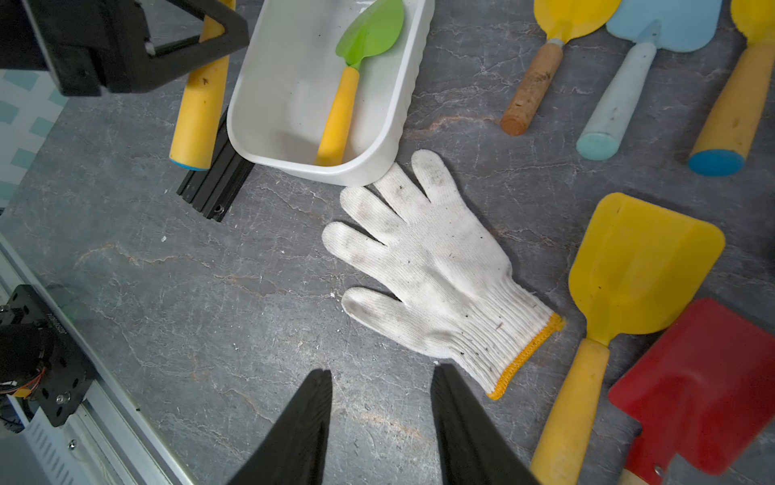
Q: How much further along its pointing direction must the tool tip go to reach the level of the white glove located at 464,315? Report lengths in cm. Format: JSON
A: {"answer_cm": 10.9}
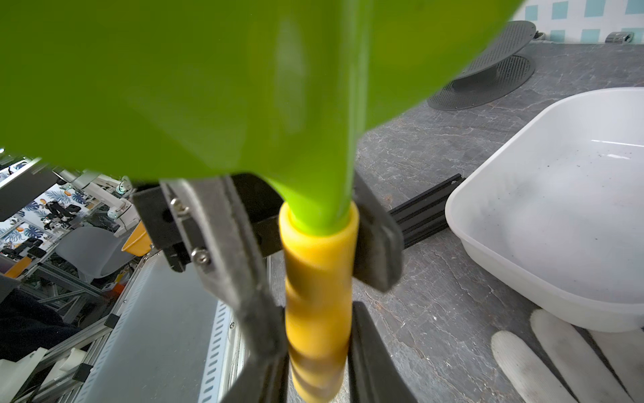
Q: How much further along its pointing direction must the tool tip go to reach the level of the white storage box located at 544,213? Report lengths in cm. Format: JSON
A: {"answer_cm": 16.8}
